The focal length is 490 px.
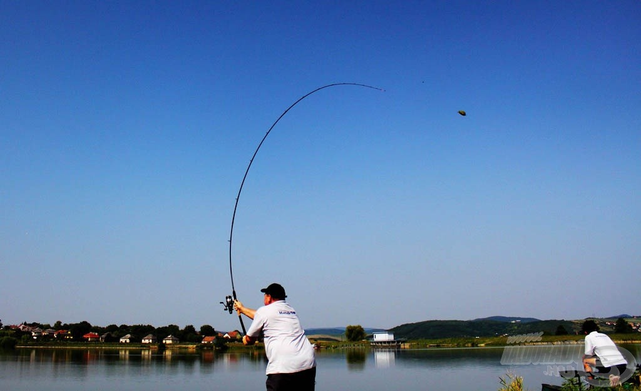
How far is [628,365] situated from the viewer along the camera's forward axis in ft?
27.1

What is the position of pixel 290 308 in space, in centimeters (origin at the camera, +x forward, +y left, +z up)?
(495, 31, -114)

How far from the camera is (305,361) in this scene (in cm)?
464

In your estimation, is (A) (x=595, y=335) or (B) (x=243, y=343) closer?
(B) (x=243, y=343)

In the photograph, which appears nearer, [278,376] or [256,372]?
[278,376]

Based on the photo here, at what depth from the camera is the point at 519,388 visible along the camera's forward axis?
11234 millimetres

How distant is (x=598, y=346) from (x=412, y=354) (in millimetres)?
75847

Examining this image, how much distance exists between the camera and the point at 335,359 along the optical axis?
65.0 metres

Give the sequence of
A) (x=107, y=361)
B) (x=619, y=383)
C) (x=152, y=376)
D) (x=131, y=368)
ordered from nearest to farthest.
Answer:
(x=619, y=383)
(x=152, y=376)
(x=131, y=368)
(x=107, y=361)

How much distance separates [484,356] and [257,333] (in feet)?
201

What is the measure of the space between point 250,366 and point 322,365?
309 inches

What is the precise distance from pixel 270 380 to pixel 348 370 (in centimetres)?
4266

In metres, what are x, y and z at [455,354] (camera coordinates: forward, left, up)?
(69.75, -19.22, -22.66)

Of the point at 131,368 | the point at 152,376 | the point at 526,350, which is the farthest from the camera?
the point at 131,368

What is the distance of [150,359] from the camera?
6506cm

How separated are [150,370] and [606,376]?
4492 cm

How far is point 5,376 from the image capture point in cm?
3644

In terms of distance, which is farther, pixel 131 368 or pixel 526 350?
pixel 131 368

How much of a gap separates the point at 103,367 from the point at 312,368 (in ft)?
166

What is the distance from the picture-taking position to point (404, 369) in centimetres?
4447

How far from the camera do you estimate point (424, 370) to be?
140ft

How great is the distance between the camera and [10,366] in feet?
152

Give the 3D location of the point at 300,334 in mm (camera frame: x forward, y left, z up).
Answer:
(4812, 194, -1366)
